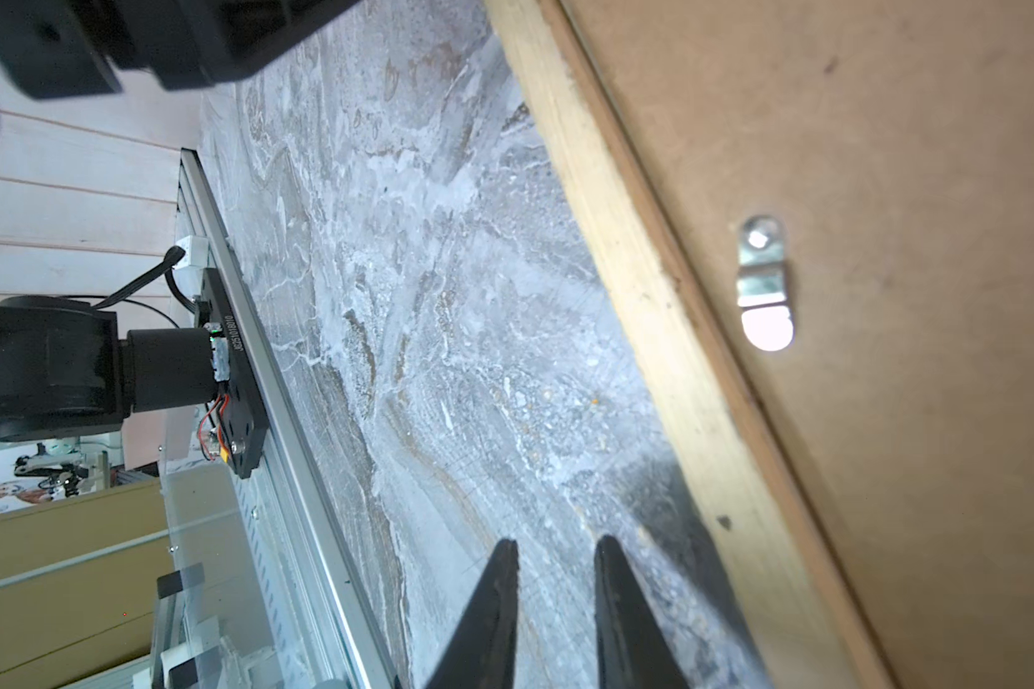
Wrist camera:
What's the range from the camera to the small silver metal clip? Answer in a sentence. Answer: The small silver metal clip sits about 7.7 centimeters away.
What's the range from the camera to the plain brown backing board located at column 939, row 109? Answer in a sentence. Answer: The plain brown backing board located at column 939, row 109 sits about 6.1 centimeters away.
How long is it, the small silver metal clip? Tell me briefly. Answer: Looks like 2.4 centimeters.
